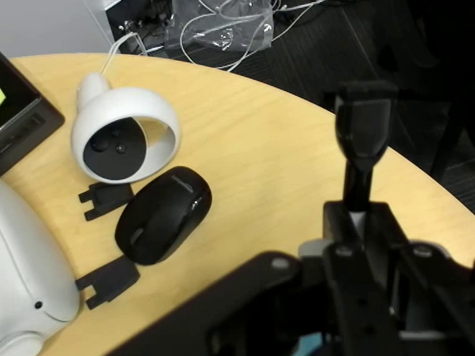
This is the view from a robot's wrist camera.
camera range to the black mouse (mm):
387
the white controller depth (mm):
422
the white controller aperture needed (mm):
92
